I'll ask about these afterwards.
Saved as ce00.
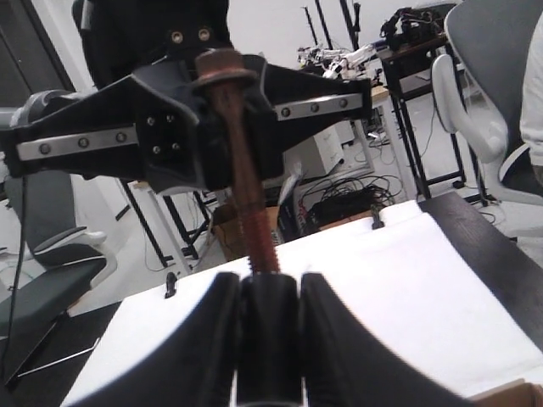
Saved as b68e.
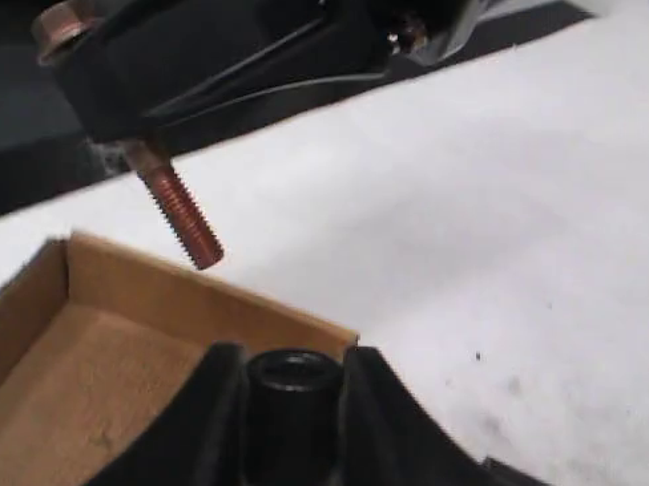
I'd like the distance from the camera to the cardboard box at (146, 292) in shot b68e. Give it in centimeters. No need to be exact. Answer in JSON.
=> {"answer_cm": 31}
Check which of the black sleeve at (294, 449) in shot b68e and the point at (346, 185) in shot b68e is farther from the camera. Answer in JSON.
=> {"answer": "point at (346, 185) in shot b68e"}
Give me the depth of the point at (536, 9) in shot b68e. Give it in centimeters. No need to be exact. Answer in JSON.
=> {"answer_cm": 67}
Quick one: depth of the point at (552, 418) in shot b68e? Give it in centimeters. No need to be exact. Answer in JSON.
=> {"answer_cm": 33}
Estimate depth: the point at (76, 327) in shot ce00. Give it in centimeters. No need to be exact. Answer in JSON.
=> {"answer_cm": 81}
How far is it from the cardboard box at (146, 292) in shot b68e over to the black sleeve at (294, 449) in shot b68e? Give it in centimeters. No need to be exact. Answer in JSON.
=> {"answer_cm": 22}
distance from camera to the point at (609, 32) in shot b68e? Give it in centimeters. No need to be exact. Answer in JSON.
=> {"answer_cm": 66}
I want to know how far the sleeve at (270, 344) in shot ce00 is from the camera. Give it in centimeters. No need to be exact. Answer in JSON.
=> {"answer_cm": 10}
